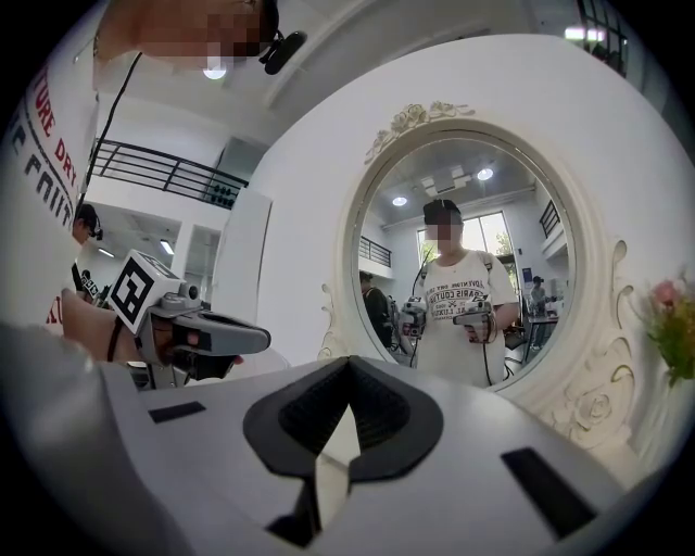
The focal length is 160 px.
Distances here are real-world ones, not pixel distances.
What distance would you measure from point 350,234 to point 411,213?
163 mm

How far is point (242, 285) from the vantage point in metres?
0.954

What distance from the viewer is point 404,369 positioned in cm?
7.8

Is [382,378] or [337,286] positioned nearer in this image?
[382,378]

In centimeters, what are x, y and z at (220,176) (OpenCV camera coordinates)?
(-294.9, -229.1, 287.3)

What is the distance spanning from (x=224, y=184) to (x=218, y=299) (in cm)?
363.6

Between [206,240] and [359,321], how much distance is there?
4363 mm

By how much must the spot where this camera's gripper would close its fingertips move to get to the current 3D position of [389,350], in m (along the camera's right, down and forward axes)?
(0.093, 0.105, 0.219)

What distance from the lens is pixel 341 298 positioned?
0.395 m

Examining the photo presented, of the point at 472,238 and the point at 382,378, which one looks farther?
the point at 472,238

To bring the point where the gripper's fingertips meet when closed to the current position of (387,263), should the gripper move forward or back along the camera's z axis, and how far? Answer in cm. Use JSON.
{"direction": "forward", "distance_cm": 27.0}

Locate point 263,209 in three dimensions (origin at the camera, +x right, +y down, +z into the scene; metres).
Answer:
(-0.645, -0.503, 1.109)

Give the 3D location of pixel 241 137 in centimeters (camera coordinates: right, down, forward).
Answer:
(-259.9, -335.7, 284.1)

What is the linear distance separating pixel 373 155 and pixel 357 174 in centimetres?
6.6

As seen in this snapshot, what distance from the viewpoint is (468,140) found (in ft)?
0.872

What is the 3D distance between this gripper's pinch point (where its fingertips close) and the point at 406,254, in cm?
29.6

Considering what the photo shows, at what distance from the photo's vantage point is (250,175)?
126.57 inches

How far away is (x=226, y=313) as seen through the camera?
0.854 meters

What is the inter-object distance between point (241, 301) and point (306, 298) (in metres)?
0.651

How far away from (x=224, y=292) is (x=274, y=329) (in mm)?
435

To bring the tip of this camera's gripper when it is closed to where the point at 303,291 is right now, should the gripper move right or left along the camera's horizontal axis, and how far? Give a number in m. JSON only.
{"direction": "left", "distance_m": 0.162}

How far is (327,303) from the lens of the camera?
0.436 metres

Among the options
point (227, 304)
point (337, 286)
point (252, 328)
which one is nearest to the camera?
point (252, 328)

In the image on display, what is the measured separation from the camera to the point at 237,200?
37.84 inches

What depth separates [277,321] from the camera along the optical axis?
0.741 meters

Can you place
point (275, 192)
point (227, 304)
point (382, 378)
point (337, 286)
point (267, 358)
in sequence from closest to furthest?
point (382, 378) < point (337, 286) < point (267, 358) < point (227, 304) < point (275, 192)

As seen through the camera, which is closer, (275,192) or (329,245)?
(329,245)
